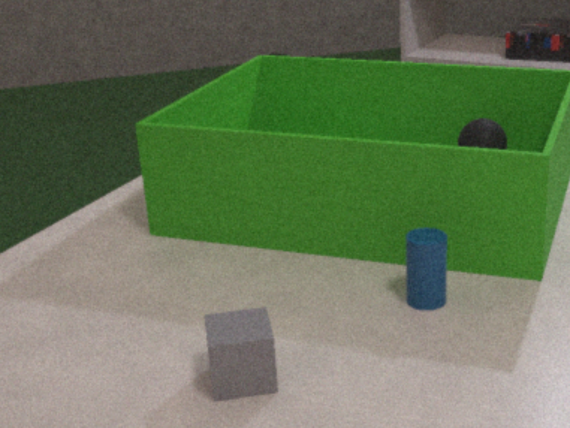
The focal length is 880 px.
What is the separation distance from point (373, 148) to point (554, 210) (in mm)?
192

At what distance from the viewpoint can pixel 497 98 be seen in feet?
3.349

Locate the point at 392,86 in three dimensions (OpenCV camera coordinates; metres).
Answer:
(0.132, -0.157, 1.066)

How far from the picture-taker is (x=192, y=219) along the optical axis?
892 millimetres

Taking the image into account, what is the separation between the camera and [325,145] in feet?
2.635

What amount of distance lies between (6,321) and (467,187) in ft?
1.360

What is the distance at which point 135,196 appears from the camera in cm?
102.4

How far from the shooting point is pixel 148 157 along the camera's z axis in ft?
2.898

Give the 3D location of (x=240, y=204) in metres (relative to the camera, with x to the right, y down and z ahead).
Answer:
(-0.043, -0.010, 0.863)

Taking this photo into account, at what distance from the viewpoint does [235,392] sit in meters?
0.638

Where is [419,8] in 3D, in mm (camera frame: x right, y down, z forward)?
(302, -462, 1948)

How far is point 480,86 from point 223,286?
16.60 inches

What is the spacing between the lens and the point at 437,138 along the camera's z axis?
106.9 cm

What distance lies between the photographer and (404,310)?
0.741 metres

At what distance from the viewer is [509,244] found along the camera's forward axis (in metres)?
0.770
